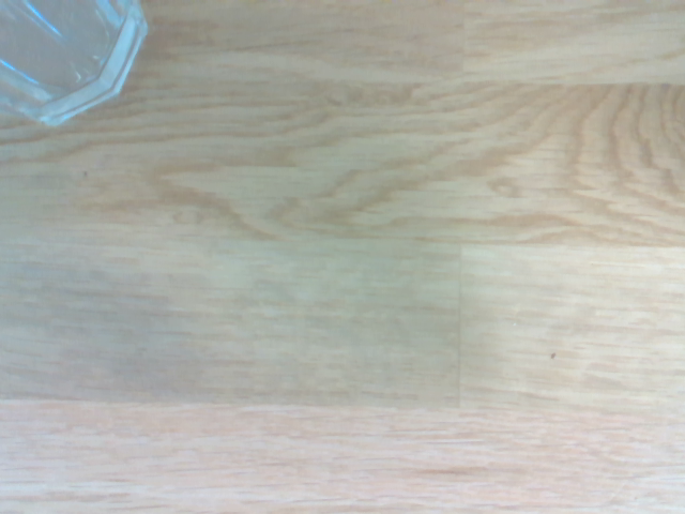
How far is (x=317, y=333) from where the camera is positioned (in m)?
0.20

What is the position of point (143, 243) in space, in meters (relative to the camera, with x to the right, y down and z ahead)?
(-0.062, -0.005, 0.204)

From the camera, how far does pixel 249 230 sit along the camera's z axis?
0.20 meters

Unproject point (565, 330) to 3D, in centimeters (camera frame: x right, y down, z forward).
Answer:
(6.9, 2.2, 20.1)

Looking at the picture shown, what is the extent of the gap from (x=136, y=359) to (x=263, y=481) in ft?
0.18

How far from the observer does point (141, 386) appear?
0.20m

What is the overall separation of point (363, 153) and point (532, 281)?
0.07 metres

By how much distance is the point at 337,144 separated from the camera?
20.5cm

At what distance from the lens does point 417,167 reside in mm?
204

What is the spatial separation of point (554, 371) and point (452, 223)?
0.181 feet

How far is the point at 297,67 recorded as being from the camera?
0.21 meters

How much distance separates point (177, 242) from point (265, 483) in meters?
0.08

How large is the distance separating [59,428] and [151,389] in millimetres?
30

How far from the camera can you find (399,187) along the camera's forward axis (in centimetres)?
20.4

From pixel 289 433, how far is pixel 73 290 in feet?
0.26

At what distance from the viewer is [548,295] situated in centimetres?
20.1

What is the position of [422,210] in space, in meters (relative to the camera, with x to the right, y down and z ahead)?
(0.025, -0.015, 0.204)

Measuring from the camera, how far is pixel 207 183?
0.673 ft
